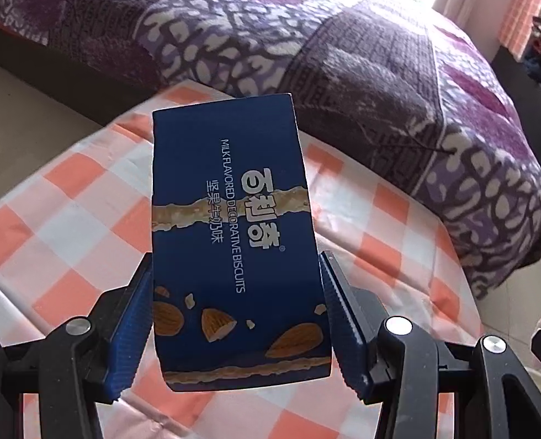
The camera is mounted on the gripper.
Question: Point x=435, y=15 and the dark blue cardboard biscuit box @ x=232, y=230: which of them is farther from the lens?
Answer: point x=435, y=15

Question: Can you tell how far point x=3, y=353 is from the camera? [centimeters]
Answer: 6.0

